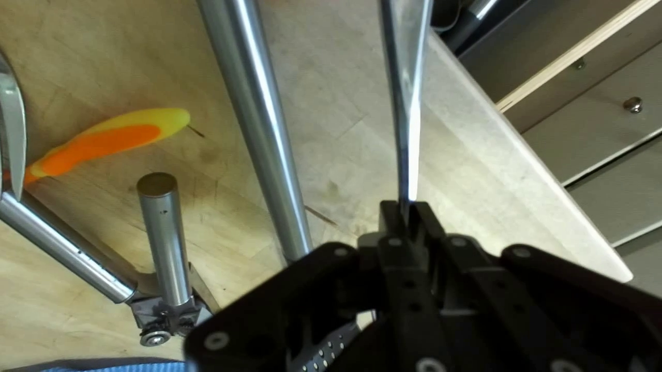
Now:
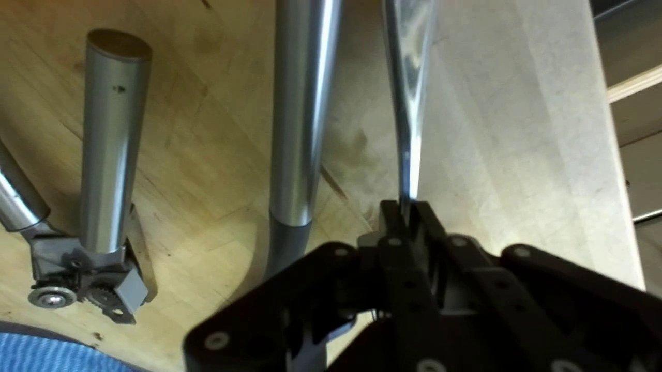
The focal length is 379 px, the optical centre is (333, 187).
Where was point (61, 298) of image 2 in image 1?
[161, 338]
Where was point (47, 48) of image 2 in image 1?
[108, 184]
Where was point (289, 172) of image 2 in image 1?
[286, 228]
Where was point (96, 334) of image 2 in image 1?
hidden
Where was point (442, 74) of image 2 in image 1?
[373, 135]
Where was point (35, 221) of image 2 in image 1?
[131, 292]
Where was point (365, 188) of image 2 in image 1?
[348, 215]
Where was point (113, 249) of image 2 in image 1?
[185, 300]
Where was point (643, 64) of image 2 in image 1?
[569, 39]
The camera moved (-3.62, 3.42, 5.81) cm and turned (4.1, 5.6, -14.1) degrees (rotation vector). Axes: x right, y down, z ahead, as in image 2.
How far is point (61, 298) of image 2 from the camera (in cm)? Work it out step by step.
In image 1: (161, 338)
Lens distortion: small
With the camera's turn undone = (161, 338) rotated by (-4.1, -5.6, 14.1) degrees = (70, 324)
Disparity in y = 324 - 298 = 26 px
Pixels from centre = 324 - 187 = 137 px
Depth = (focal length * move down - pixels from centre * move ahead) / disparity = (379 * 3.42 - 137 * 5.81) / 26 = (1296.18 - 795.97) / 26 = 500.21 / 26 = 19.2 cm
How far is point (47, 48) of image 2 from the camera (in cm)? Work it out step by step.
In image 1: (108, 184)
Lens distortion: small
With the camera's turn undone = (108, 184) rotated by (-4.1, -5.6, 14.1) degrees = (61, 149)
Disparity in y = 149 - 48 = 101 px
Pixels from centre = 149 - 187 = -38 px
Depth = (focal length * move down - pixels from centre * move ahead) / disparity = (379 * 3.42 - (-38) * 5.81) / 101 = (1296.18 - (-220.78)) / 101 = 1516.96 / 101 = 15.0 cm
